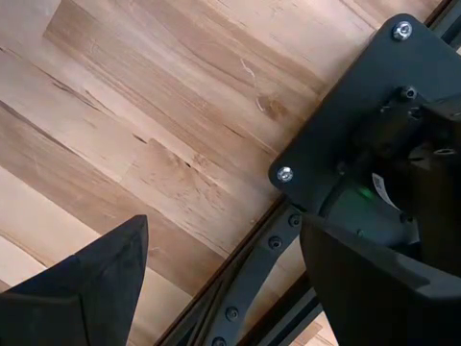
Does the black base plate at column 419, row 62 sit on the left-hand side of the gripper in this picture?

No.

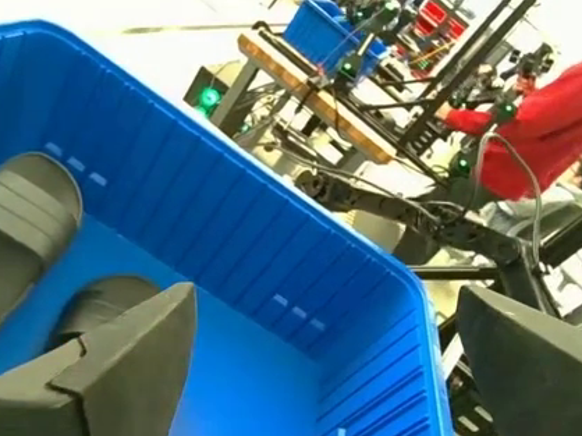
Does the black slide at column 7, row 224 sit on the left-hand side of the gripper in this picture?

Yes.

